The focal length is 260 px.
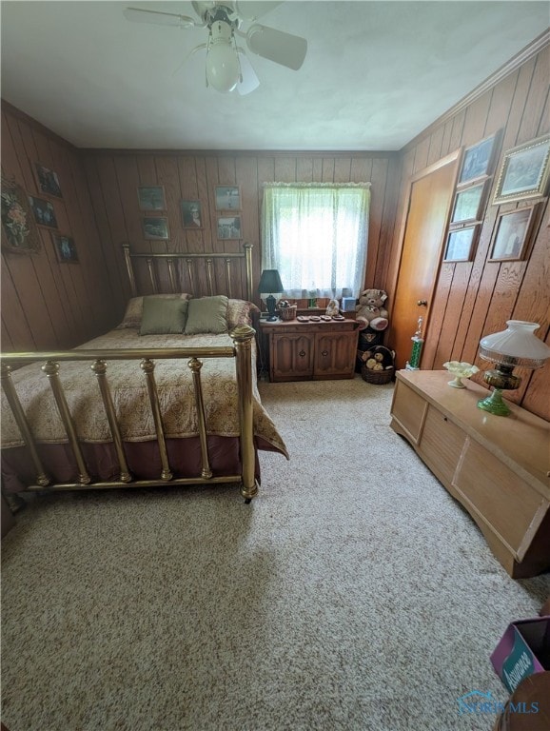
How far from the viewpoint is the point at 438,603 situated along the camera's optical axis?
1059 millimetres

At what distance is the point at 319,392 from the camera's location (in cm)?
280

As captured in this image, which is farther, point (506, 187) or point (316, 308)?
point (316, 308)

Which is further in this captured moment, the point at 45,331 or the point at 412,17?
the point at 45,331

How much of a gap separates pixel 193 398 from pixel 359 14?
6.79ft

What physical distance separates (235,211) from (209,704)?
3505mm

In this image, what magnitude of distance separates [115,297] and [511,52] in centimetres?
380

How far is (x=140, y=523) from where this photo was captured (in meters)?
1.39

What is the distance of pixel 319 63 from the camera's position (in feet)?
5.14

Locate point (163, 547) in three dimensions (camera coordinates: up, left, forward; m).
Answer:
(-0.89, 0.54, 1.27)

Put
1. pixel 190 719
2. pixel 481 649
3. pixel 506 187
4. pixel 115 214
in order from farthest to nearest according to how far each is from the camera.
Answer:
1. pixel 115 214
2. pixel 506 187
3. pixel 481 649
4. pixel 190 719

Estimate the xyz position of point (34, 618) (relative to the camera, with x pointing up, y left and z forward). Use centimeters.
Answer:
(-98, 93, 101)

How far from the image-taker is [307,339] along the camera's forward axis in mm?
2912

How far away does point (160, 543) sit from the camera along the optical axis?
1286 mm

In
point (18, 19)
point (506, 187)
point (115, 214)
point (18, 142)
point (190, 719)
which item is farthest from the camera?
point (115, 214)

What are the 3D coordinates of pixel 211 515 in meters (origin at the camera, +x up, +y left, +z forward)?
(-0.82, 0.35, 1.43)

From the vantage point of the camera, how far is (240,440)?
1416 mm

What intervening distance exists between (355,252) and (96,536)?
335 centimetres

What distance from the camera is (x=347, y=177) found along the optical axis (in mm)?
2898

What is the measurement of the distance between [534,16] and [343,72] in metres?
0.93

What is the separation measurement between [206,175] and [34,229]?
170 cm

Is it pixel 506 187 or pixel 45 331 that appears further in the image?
pixel 45 331

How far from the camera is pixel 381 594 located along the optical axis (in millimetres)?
1089
